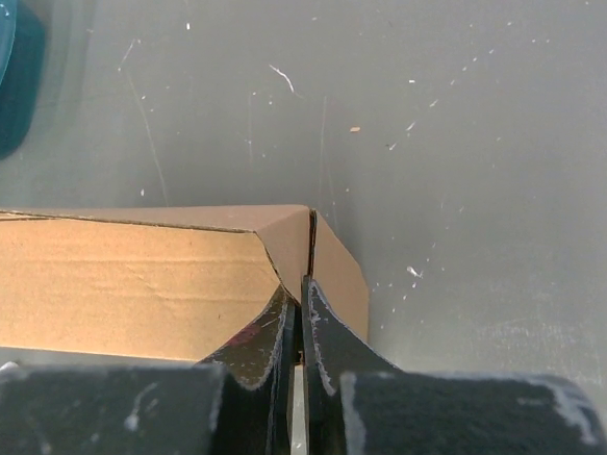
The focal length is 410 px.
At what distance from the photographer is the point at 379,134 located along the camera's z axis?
1.146ft

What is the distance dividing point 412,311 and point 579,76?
8.81 inches

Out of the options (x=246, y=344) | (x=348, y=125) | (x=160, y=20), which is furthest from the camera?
(x=160, y=20)

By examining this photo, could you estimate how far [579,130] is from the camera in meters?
0.30

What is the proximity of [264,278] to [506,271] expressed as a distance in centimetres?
20.6

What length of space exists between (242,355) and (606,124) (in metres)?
0.34

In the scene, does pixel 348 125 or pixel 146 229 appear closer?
pixel 146 229

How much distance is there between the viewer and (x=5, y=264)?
0.709ft

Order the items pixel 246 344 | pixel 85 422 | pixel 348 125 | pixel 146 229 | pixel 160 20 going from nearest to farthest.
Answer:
1. pixel 85 422
2. pixel 246 344
3. pixel 146 229
4. pixel 348 125
5. pixel 160 20

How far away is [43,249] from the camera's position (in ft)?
0.69

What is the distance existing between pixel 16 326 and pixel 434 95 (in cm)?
33.4

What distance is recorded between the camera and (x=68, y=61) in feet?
1.59

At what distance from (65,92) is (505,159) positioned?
47.5cm

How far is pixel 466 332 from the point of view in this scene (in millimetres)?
296

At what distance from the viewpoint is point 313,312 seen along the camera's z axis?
0.11 meters

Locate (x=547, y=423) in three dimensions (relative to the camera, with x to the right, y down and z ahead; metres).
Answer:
(0.019, 0.015, 0.030)

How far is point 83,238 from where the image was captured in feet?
0.67

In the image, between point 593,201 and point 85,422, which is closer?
point 85,422

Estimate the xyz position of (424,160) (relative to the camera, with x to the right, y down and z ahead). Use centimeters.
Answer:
(9.9, -5.5, 33.3)

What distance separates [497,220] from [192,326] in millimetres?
238

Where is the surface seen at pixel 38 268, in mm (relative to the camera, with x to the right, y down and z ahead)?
(-137, 21, 211)

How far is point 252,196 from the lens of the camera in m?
0.37

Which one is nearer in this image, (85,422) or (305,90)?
(85,422)
